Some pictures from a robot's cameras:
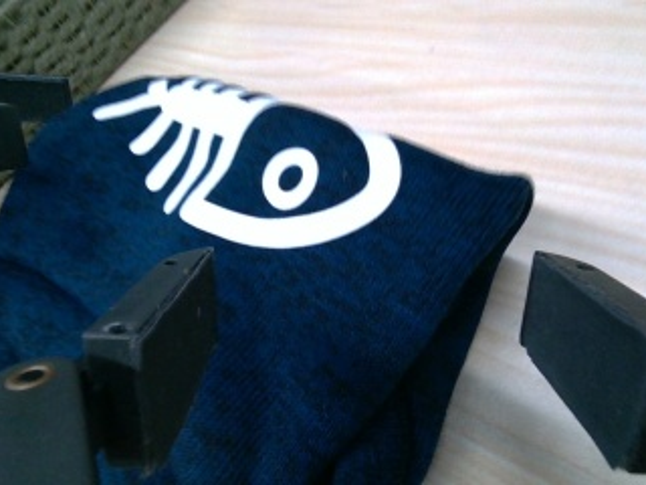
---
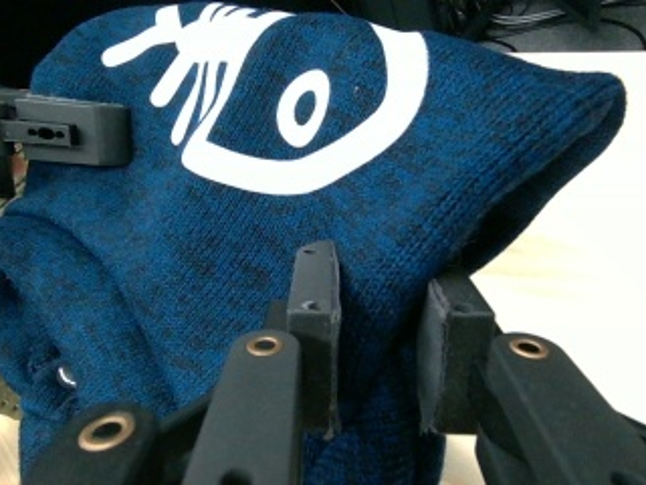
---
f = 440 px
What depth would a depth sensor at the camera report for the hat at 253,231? 12.8 centimetres.
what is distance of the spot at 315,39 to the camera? 13.6 centimetres.
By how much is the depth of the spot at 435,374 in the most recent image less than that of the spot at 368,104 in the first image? 14.7 centimetres.
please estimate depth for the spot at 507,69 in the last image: 8.7 centimetres.
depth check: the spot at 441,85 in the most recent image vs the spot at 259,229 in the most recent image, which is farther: The spot at 259,229 in the most recent image.
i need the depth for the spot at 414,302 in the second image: 8.7 centimetres.
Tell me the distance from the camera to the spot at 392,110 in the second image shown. 10.0 centimetres.
